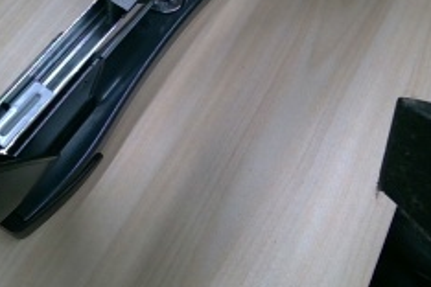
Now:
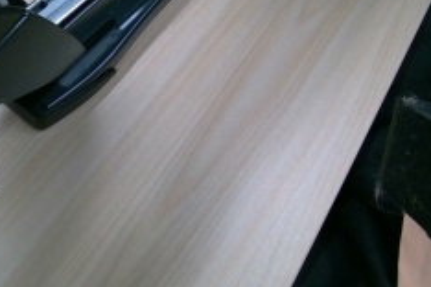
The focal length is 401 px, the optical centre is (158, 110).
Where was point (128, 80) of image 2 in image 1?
[117, 164]
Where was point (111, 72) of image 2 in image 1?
[97, 159]
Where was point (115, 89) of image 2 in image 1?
[103, 176]
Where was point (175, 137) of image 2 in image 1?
[177, 229]
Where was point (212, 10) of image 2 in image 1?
[208, 66]
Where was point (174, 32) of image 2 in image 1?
[166, 98]
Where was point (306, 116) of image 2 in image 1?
[327, 187]
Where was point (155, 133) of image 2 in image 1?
[153, 227]
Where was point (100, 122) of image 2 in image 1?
[89, 220]
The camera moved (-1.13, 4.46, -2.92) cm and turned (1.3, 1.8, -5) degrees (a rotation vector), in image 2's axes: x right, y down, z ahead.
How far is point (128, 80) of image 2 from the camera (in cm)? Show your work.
In image 1: (117, 164)
Lens distortion: small
Without the rotation = (117, 164) rotated by (-1.3, -1.8, 5) degrees = (99, 169)
Disparity in y = 169 − 80 = 89 px
Pixels from centre = 169 − 110 = 59 px
Depth = (focal length × move down − pixels from centre × move ahead) ÷ disparity = (401 × 4.46 − 59 × (-2.92)) ÷ 89 = (1788.46 − (-172.28)) ÷ 89 = 1960.74 ÷ 89 = 22.0 cm
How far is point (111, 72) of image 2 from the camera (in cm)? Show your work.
In image 1: (97, 159)
Lens distortion: small
Without the rotation = (97, 159) rotated by (-1.3, -1.8, 5) degrees = (79, 162)
Disparity in y = 162 − 72 = 90 px
Pixels from centre = 162 − 110 = 52 px
Depth = (focal length × move down − pixels from centre × move ahead) ÷ disparity = (401 × 4.46 − 52 × (-2.92)) ÷ 90 = (1788.46 − (-151.84)) ÷ 90 = 1940.3 ÷ 90 = 21.6 cm
